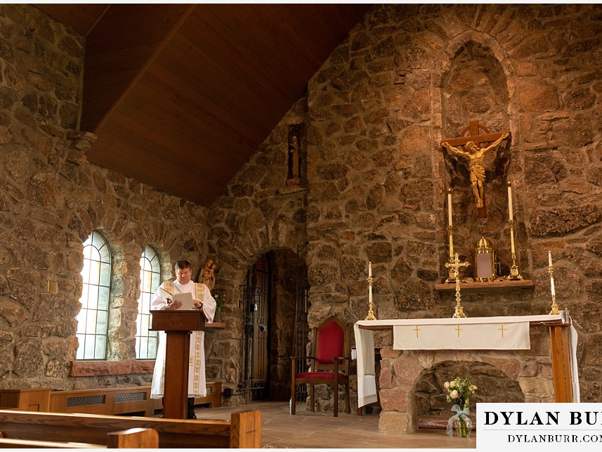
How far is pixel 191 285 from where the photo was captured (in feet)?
18.3

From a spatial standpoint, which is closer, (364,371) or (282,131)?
(364,371)

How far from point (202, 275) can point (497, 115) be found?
4251 mm

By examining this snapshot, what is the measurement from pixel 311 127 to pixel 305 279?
9.87 feet

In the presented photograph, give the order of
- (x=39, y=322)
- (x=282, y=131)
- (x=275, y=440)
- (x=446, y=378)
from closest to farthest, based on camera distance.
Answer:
1. (x=275, y=440)
2. (x=39, y=322)
3. (x=446, y=378)
4. (x=282, y=131)

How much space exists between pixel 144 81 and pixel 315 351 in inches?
140

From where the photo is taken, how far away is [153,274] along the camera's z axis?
7.66 meters

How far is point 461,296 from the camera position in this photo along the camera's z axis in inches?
266

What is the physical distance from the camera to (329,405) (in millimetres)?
7078

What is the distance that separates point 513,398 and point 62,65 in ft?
19.3

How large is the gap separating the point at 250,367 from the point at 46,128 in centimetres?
464

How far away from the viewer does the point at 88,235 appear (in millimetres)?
6389

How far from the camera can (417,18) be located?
750cm

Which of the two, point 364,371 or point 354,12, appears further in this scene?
point 354,12

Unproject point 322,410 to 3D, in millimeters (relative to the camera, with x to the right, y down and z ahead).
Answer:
(248, 2169, 7121)

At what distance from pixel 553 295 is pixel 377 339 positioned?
2.43 m

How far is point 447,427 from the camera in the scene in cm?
485

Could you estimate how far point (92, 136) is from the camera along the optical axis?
20.4 feet

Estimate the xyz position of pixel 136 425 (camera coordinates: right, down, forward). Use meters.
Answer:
(-0.63, 0.77, 2.33)

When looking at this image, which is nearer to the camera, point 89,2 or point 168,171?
point 89,2

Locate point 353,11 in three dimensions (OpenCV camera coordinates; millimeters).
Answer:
(667, -2710, 7672)

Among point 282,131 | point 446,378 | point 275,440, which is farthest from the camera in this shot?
point 282,131

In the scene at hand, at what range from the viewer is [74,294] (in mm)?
6151
